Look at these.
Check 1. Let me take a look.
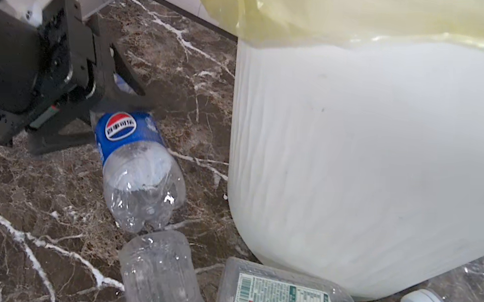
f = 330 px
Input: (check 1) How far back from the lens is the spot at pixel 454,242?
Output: 0.199 m
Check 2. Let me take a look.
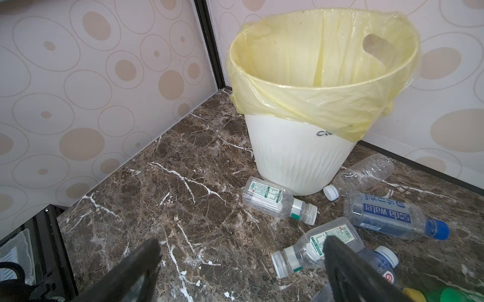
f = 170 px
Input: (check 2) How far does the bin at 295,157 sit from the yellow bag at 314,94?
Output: 0.128 m
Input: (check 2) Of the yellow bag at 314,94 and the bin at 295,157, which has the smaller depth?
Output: The yellow bag
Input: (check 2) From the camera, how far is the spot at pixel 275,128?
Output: 0.258 m
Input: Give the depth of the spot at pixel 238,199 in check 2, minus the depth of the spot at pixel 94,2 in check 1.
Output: -0.159 m
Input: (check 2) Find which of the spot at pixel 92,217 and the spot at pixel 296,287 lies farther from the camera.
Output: The spot at pixel 92,217
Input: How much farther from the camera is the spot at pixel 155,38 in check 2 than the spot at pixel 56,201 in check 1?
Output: 0.216 m
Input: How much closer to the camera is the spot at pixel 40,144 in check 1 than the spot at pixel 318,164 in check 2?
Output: 0.068 m
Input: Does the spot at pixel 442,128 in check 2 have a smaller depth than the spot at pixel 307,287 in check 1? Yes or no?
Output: No
